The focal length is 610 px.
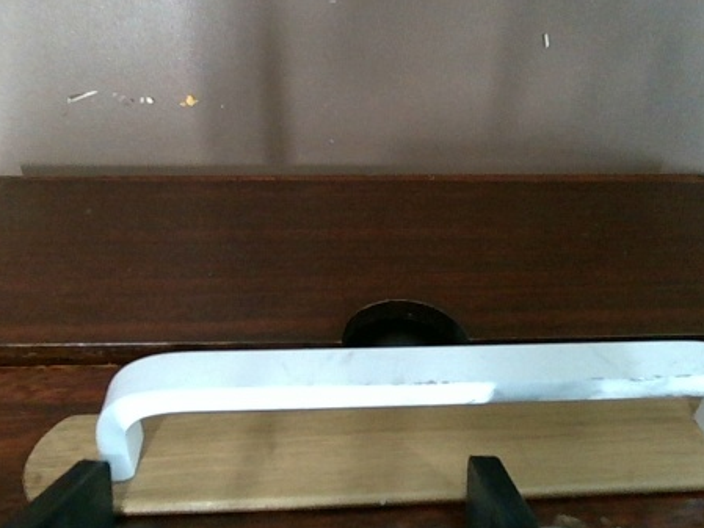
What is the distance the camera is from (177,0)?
0.750 ft

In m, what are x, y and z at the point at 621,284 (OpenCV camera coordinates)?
(0.095, 0.007, 0.219)

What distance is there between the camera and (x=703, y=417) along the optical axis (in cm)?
16.6

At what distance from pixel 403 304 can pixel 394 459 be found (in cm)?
6.1

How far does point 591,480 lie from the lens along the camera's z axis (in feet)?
0.504

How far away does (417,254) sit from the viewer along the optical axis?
0.228 metres

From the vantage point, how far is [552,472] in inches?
6.09

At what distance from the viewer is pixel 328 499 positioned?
14.6cm

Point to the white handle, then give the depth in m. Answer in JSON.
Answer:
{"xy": [431, 381], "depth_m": 0.138}

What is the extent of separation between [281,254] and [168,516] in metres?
0.104

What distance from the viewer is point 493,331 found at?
0.640 ft

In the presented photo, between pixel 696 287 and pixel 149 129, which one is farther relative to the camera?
pixel 149 129

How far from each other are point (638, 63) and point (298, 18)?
14.7 cm

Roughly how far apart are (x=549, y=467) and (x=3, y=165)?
0.249m

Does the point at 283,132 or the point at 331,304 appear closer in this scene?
the point at 331,304

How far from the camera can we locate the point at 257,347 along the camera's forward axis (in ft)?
0.606

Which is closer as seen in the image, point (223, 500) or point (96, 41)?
point (223, 500)

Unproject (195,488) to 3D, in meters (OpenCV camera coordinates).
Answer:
(-0.038, 0.054, 0.146)
